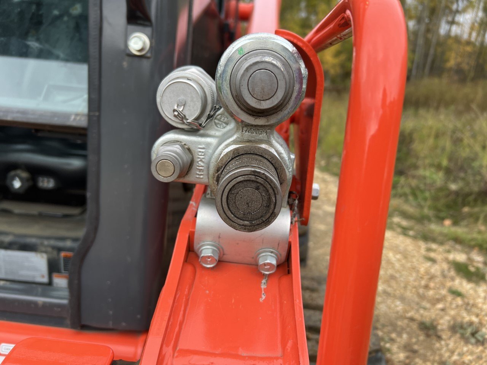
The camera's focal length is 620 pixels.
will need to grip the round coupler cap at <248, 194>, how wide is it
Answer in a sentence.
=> In reality, the round coupler cap at <248, 194> is 0.050 metres wide.
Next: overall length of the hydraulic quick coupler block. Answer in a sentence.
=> The longest visible dimension of the hydraulic quick coupler block is 0.176 metres.
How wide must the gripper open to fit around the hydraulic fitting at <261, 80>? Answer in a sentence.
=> To grasp the hydraulic fitting at <261, 80>, the gripper must open about 0.070 metres.
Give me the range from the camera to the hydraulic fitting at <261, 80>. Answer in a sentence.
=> The hydraulic fitting at <261, 80> appears at a camera distance of 0.471 metres.
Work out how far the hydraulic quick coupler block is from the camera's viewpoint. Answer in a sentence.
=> The camera is separated from the hydraulic quick coupler block by 0.537 metres.
